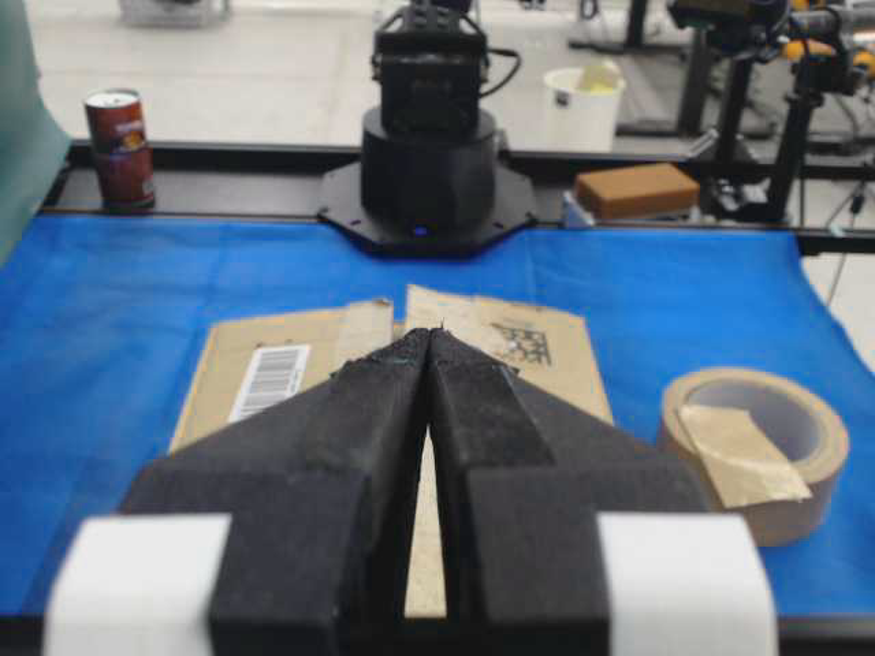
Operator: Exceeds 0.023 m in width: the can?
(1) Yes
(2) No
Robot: 1
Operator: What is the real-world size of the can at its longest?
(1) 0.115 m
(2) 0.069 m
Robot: 1
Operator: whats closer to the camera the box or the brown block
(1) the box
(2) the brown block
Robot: 1
